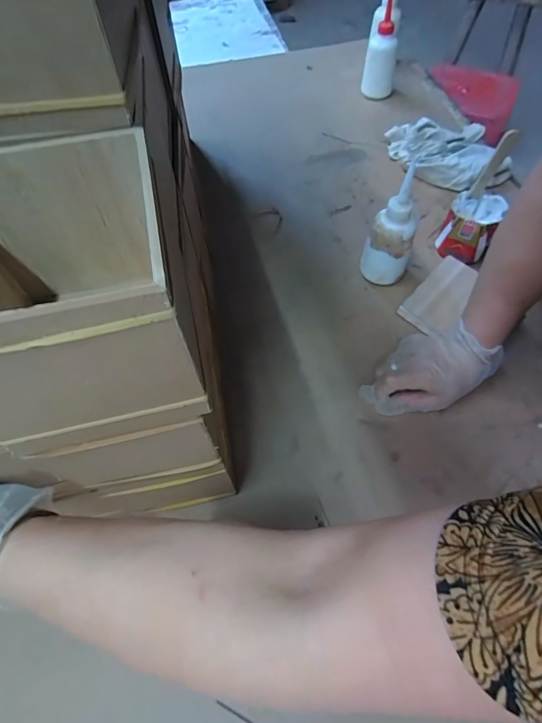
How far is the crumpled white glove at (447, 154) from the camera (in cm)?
66.1
